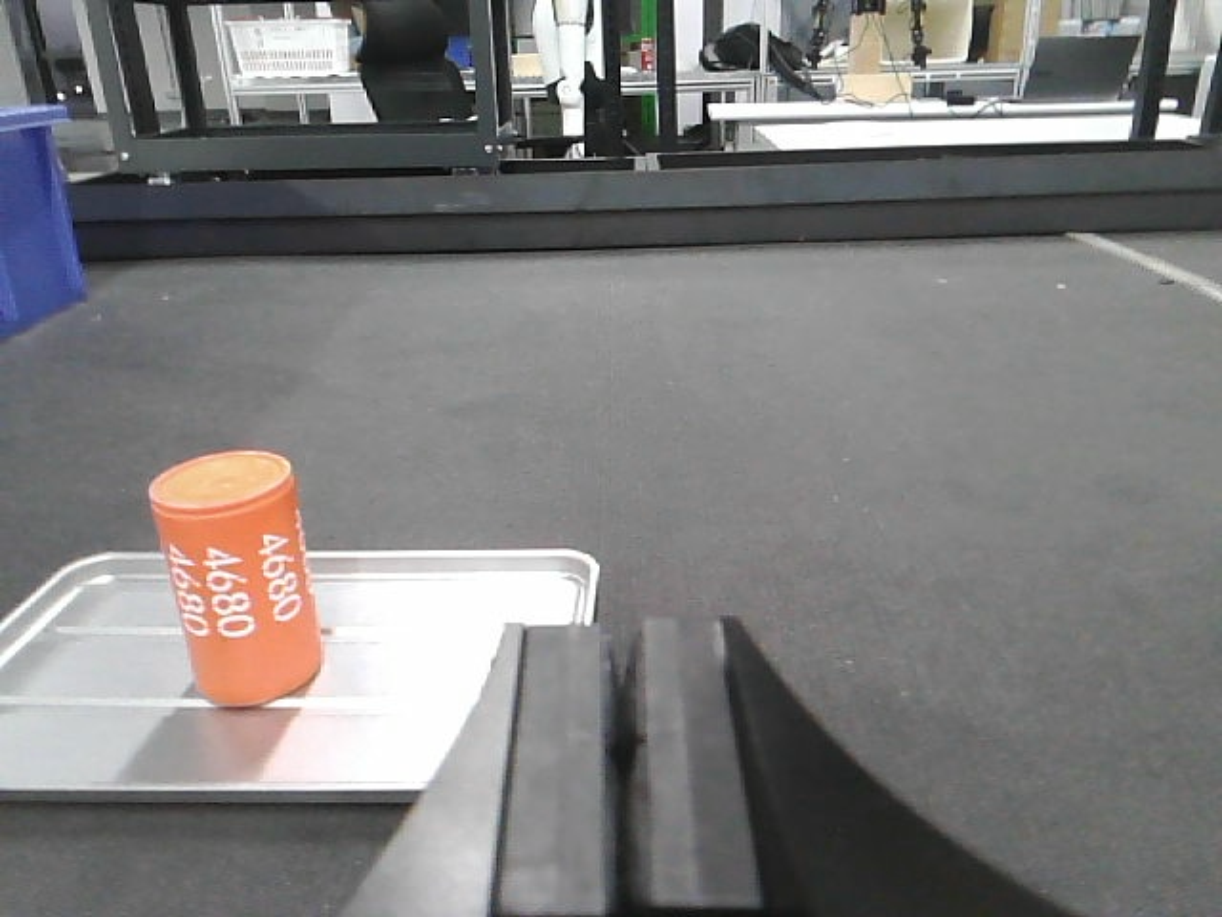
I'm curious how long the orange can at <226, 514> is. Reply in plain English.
In real life, the orange can at <226, 514> is about 9.1 cm long.
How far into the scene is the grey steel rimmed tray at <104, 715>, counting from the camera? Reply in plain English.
The z-distance from the camera to the grey steel rimmed tray at <104, 715> is 33.7 cm.
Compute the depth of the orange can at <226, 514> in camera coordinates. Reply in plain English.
The picture puts the orange can at <226, 514> at a depth of 31.2 cm.
